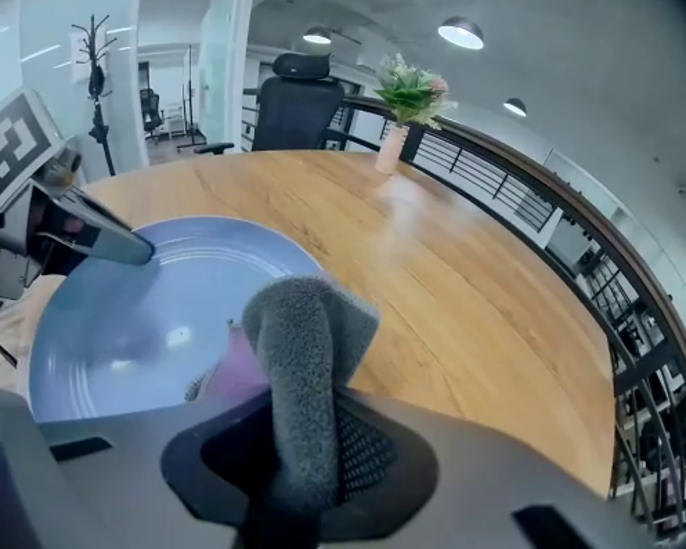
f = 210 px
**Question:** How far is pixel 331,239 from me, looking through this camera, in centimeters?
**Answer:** 27.2

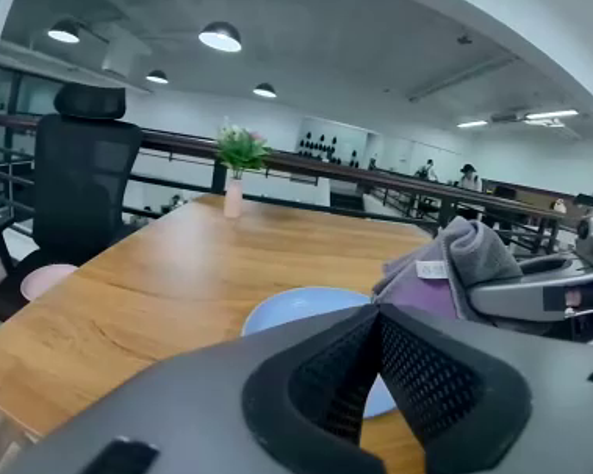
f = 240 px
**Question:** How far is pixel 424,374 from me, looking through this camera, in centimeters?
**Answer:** 7.1

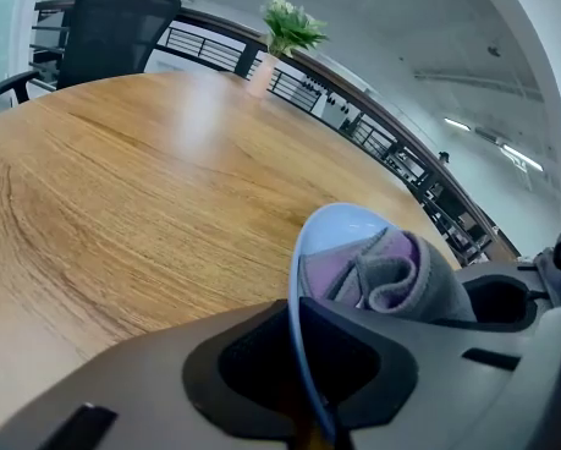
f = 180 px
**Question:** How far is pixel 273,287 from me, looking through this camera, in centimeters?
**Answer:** 12.6

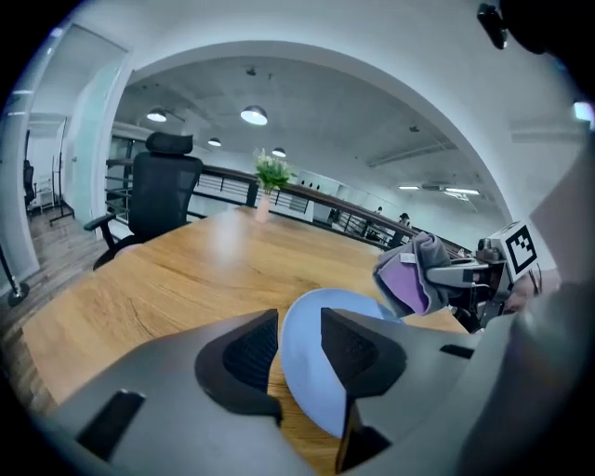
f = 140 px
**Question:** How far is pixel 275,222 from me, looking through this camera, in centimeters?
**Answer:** 72.3

